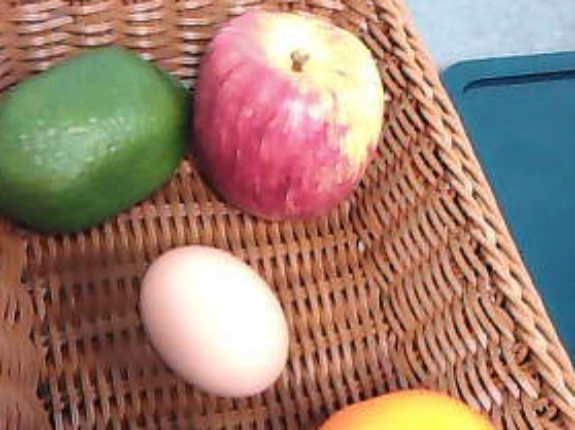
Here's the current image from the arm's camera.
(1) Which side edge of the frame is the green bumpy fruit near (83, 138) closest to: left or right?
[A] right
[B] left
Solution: [B] left
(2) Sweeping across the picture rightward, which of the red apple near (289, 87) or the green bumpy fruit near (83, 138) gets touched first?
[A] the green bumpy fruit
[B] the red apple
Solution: [A] the green bumpy fruit
